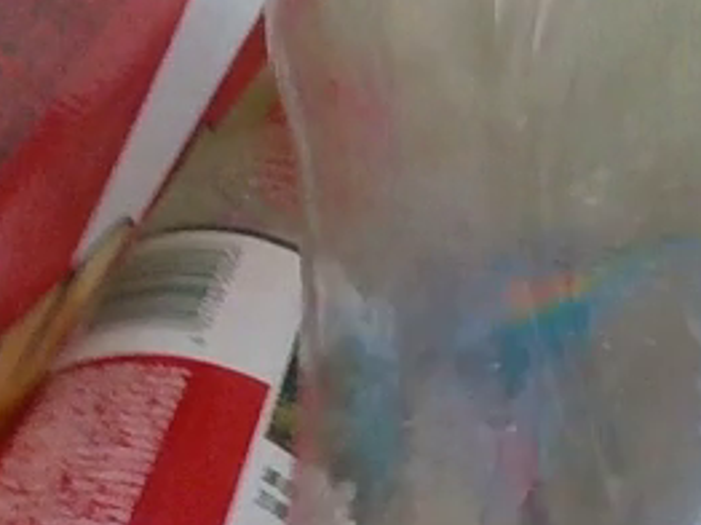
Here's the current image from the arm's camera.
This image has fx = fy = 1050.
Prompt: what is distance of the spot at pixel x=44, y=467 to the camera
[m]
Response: about 0.143 m

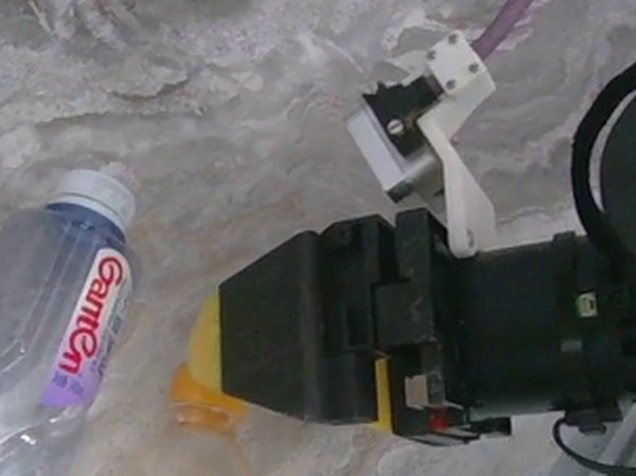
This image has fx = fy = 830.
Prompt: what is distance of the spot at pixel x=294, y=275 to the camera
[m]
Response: about 0.258 m

